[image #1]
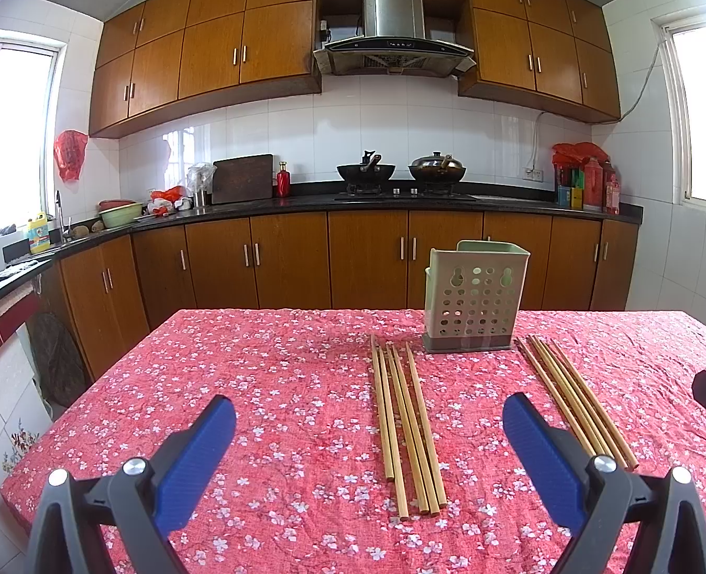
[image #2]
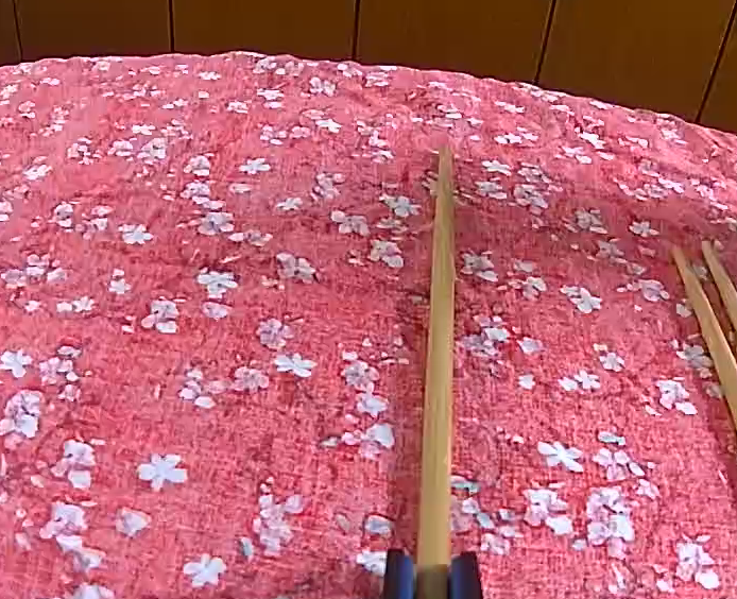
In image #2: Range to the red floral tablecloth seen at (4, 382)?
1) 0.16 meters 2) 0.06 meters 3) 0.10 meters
1)
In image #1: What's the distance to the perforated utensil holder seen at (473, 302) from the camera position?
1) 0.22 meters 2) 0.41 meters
2)
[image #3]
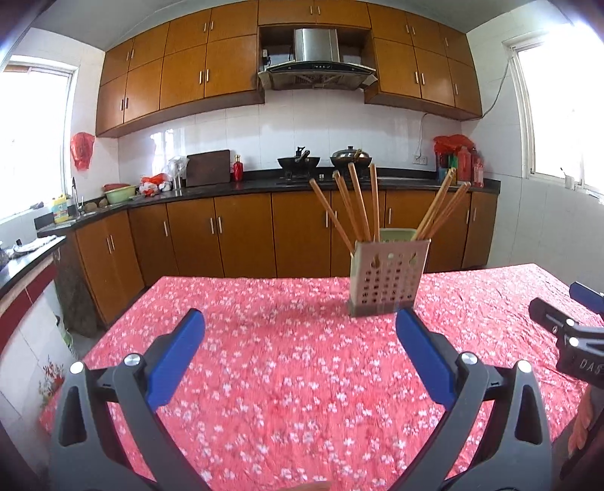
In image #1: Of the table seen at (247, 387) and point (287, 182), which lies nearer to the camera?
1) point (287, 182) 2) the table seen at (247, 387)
2)
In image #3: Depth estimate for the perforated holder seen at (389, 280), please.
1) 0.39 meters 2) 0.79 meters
1)
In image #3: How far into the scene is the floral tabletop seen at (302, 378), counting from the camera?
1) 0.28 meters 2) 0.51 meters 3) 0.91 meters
1)
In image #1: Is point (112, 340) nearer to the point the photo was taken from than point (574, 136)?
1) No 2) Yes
2)
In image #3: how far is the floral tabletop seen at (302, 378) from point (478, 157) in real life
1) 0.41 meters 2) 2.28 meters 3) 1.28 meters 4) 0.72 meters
2)
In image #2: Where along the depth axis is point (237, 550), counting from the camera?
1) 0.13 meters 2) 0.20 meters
1)
